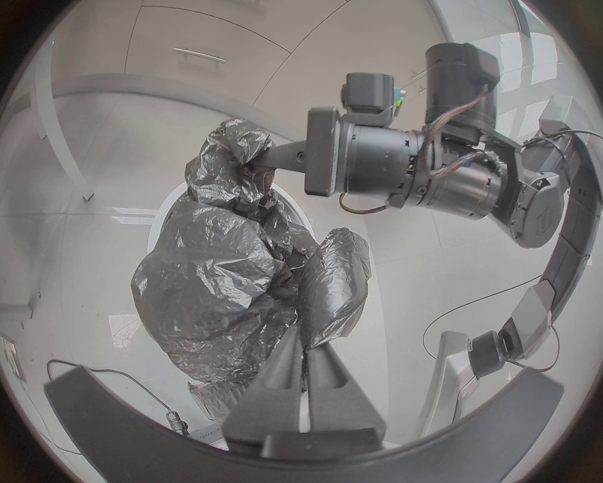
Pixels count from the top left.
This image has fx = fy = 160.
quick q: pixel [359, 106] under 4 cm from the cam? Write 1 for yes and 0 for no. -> 0
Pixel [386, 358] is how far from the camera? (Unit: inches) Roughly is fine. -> Maybe 32 in.
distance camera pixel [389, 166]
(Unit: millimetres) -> Its depth is about 91 mm.
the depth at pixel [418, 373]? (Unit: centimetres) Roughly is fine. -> Estimated at 65 cm.
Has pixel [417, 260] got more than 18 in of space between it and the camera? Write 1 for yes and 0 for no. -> 1
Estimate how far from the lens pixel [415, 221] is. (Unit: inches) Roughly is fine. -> Estimated at 30 in.
